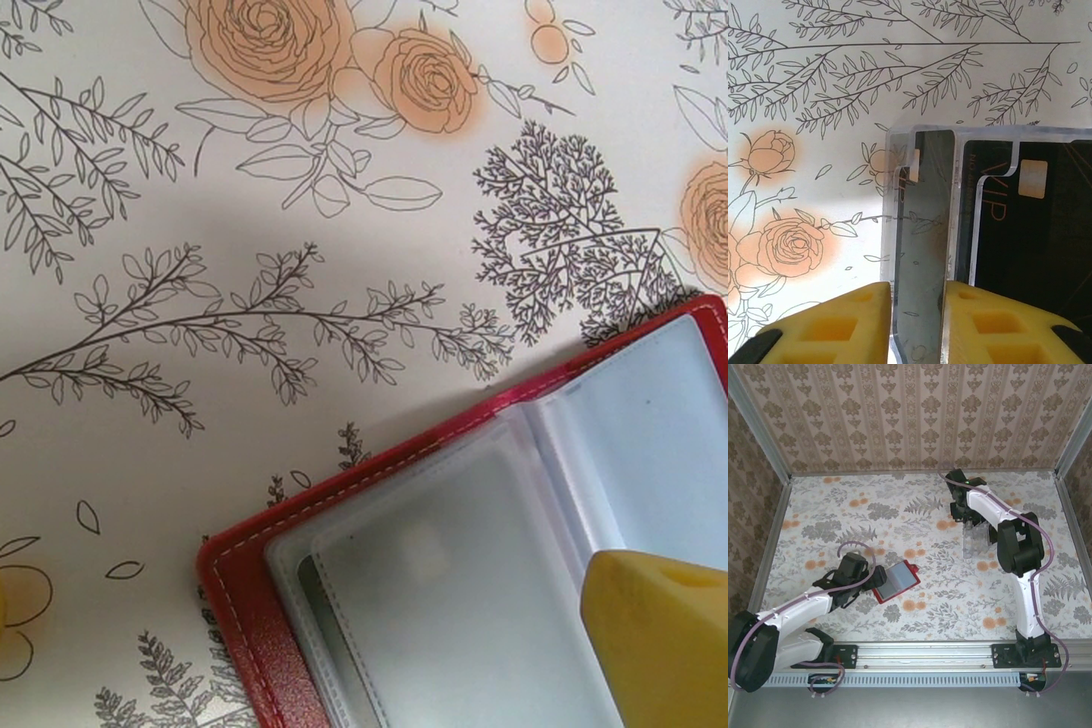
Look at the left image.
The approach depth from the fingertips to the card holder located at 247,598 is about 0.5 inches.
